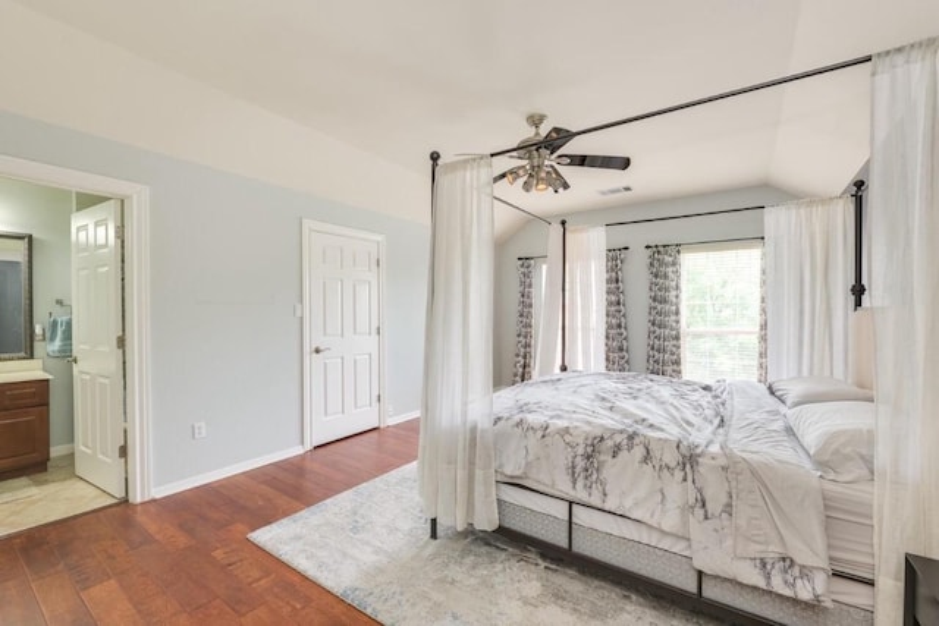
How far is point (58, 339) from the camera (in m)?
3.697
